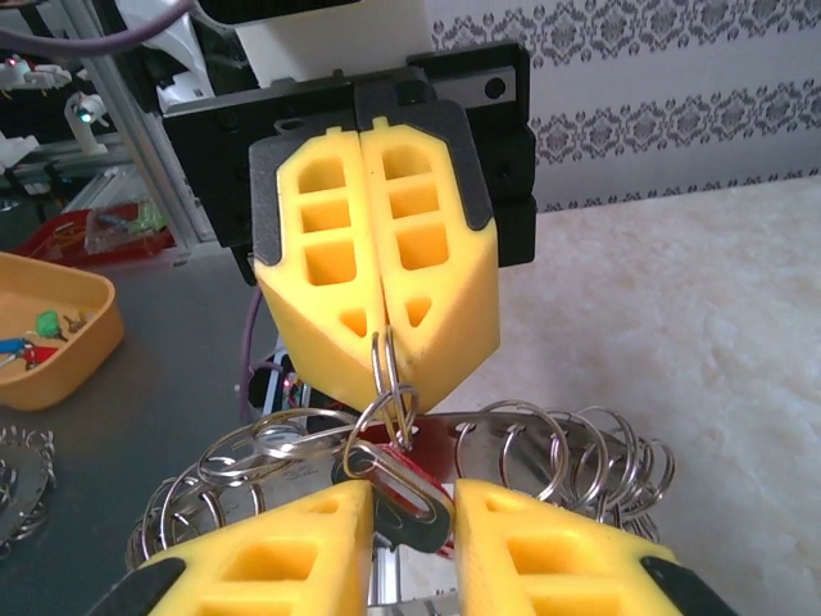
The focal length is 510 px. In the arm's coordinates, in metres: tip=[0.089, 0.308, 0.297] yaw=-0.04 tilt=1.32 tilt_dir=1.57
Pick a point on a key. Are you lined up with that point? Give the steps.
Key: pixel (400, 488)
Where the gripper would land if lowered straight down: (416, 513)
Error right in the image ≈ -0.003 m
Error up in the image ≈ 0.005 m
Image right, in the arm's axes = (cos(yaw), sin(yaw)) = (cos(-0.04), sin(-0.04)) = (0.999, -0.040)
Image up, in the arm's axes = (-sin(yaw), cos(yaw)) = (0.040, 0.999)
Move = error right × image right + error up × image up = -0.003 × (0.999, -0.040) + 0.005 × (0.040, 0.999) = (-0.003, 0.005) m
Target = tip + move = (0.089, 0.308) + (-0.003, 0.005) = (0.086, 0.313) m
Distance to move = √((-0.003)² + 0.005²) = 0.006 m
Lined up (within 0.02 m)? 0.006 < 0.02, so yes
